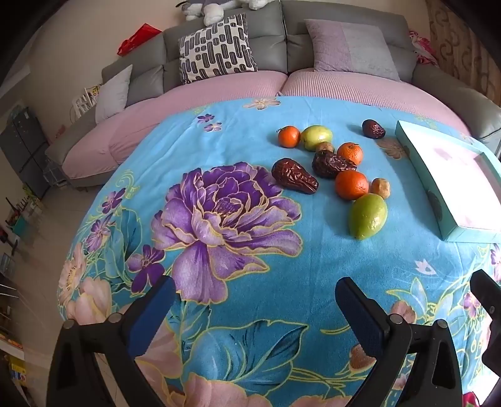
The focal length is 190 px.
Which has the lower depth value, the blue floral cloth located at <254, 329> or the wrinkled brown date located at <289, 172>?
The blue floral cloth
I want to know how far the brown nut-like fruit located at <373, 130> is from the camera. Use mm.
253 mm
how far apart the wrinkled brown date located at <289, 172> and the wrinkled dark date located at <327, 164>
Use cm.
5 cm
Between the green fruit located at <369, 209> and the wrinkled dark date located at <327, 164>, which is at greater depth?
The wrinkled dark date
